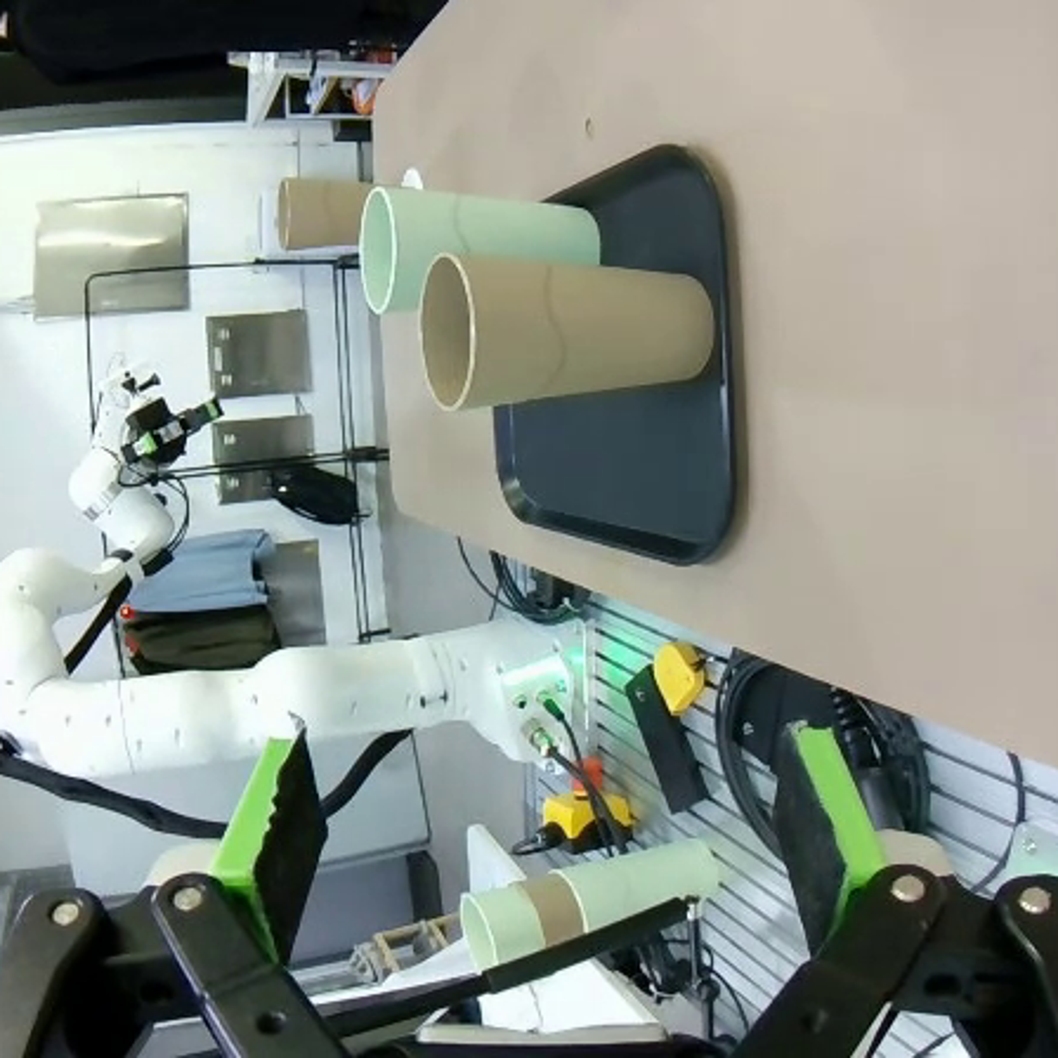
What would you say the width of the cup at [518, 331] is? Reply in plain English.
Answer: I'd say 7.0 centimetres.
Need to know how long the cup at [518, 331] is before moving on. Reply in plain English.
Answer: I make the cup at [518, 331] about 17.2 centimetres.
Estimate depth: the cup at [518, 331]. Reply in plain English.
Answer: It's roughly 42.7 centimetres from the lens.
